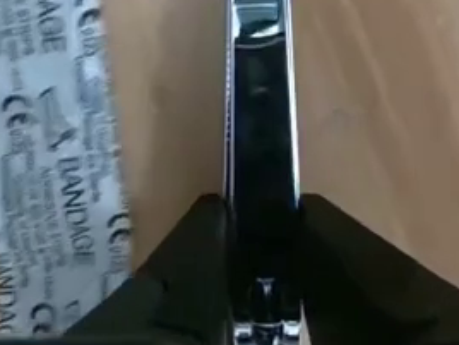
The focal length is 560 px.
> What is the depth value of the white bandage packet at (25, 138)?
~10.4 centimetres
> I'd like the distance from the camera to pixel (368, 319).
~6.9 centimetres
> How far away does pixel (382, 332) sit from the point where this was shot?
~6.6 centimetres
